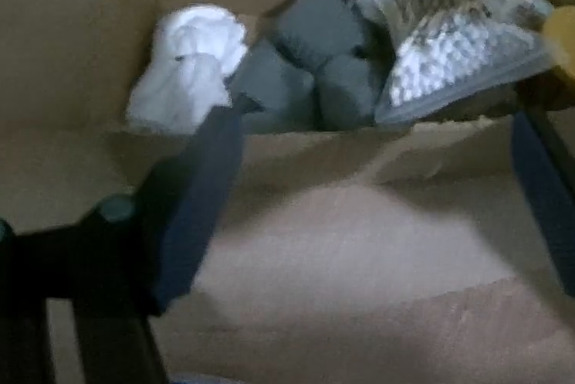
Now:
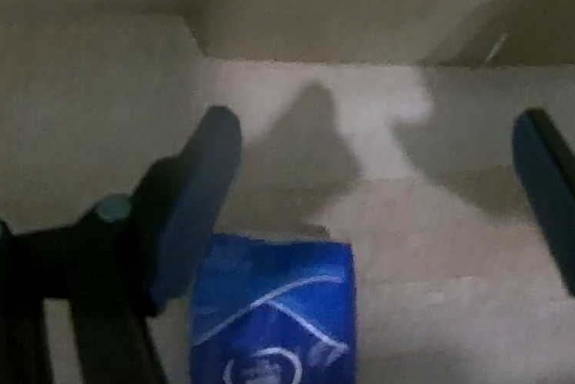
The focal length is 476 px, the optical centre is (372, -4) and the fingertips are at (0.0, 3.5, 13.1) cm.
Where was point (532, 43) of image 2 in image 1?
[476, 164]
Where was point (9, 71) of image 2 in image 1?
out of view
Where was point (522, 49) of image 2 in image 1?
[467, 165]
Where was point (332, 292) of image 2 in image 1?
out of view
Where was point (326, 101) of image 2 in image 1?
[246, 238]
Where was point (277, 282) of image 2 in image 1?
out of view
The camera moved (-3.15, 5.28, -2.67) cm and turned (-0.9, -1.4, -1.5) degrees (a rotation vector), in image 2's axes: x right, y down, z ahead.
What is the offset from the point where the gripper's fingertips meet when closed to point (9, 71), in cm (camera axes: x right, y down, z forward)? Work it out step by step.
In image 1: out of view, so can't triangulate
Depth ≈ 18.5 cm
Right of the camera ≈ -18.2 cm
Down from the camera ≈ 3.8 cm
Offset = (right, down, depth) − fingertips = (-18.2, 3.8, 18.5) − (0.0, 3.5, 13.1) = (-18.2, 0.3, 5.4) cm
Between the fingers? no
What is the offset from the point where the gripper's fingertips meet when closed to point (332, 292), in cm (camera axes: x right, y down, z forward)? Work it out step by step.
In image 1: out of view, so can't triangulate
Depth ≈ 14.1 cm
Right of the camera ≈ -1.4 cm
Down from the camera ≈ 10.3 cm
Offset = (right, down, depth) − fingertips = (-1.4, 10.3, 14.1) − (0.0, 3.5, 13.1) = (-1.4, 6.8, 1.0) cm
Between the fingers? no
